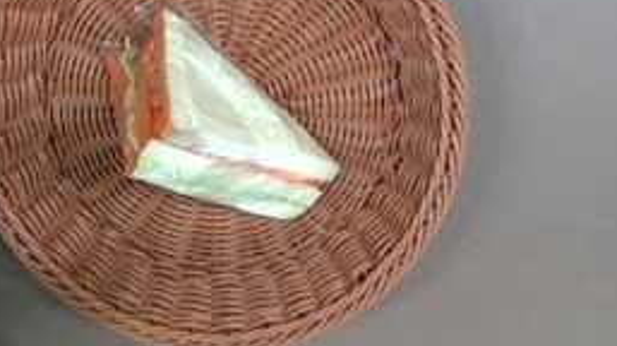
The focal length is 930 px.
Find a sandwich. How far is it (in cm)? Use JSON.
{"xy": [207, 138], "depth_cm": 47.2}
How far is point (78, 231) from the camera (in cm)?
58.1
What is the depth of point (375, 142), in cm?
58.3
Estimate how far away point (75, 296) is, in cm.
56.5
